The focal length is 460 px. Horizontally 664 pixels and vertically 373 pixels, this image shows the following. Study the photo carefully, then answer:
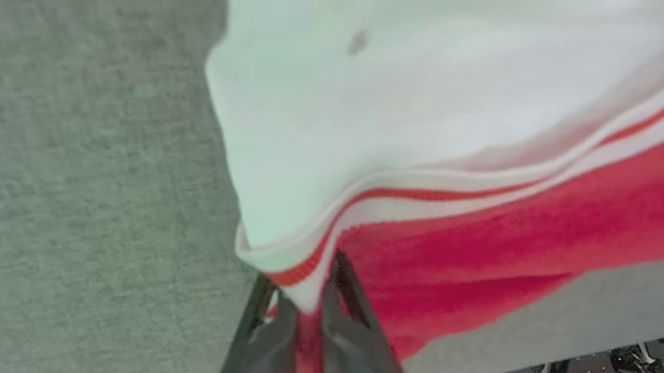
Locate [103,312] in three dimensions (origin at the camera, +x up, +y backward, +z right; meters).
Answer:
(-0.035, -0.122, -0.063)

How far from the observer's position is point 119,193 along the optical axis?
4.06 inches

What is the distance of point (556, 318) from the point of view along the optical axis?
17.0 cm

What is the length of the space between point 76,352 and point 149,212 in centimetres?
5.7

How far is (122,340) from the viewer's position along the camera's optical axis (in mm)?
129

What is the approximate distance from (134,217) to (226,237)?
2.3cm

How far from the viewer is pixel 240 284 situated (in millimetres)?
123

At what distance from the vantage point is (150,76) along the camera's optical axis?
90 mm

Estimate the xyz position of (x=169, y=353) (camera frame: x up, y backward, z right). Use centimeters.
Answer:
(-5.1, -13.5, -4.9)

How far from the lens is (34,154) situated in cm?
9.6

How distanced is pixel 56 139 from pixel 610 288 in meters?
0.18

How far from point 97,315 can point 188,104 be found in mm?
70

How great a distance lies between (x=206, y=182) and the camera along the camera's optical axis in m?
0.10

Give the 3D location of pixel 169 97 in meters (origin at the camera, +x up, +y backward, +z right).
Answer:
(0.019, -0.093, -0.034)

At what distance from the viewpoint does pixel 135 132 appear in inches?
3.77

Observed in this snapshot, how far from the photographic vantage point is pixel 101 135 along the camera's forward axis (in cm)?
9.5
